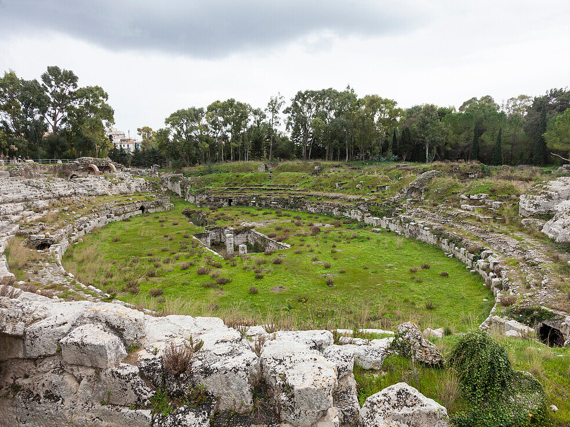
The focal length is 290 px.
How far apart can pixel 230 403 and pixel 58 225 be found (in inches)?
762

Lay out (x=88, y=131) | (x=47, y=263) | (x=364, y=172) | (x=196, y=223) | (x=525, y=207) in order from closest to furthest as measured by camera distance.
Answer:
(x=47, y=263) < (x=525, y=207) < (x=196, y=223) < (x=364, y=172) < (x=88, y=131)

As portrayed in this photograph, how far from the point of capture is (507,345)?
485 cm

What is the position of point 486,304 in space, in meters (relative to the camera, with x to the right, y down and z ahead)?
(6.58, 2.98, 9.11)

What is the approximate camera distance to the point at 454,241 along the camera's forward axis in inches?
575

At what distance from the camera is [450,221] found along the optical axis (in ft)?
57.5

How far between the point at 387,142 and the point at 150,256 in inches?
1852

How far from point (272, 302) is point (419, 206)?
15.9m

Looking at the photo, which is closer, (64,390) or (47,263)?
(64,390)

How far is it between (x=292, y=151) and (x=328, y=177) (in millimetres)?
25396

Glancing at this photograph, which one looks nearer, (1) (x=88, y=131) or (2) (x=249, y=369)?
(2) (x=249, y=369)

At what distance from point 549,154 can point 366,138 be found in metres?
22.3

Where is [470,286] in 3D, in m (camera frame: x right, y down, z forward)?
(7.16, 2.81, 10.80)

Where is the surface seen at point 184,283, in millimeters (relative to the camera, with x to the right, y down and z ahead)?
(-4019, 2821, 11770)

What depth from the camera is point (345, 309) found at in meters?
9.36

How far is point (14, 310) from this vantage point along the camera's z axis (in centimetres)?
393

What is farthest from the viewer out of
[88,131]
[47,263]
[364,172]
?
[88,131]

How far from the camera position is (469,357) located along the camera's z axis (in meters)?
3.84

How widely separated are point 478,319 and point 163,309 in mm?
8610

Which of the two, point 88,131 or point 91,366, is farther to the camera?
point 88,131

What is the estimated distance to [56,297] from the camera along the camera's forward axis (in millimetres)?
7373

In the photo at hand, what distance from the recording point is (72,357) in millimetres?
3792

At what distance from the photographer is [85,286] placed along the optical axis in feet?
31.6
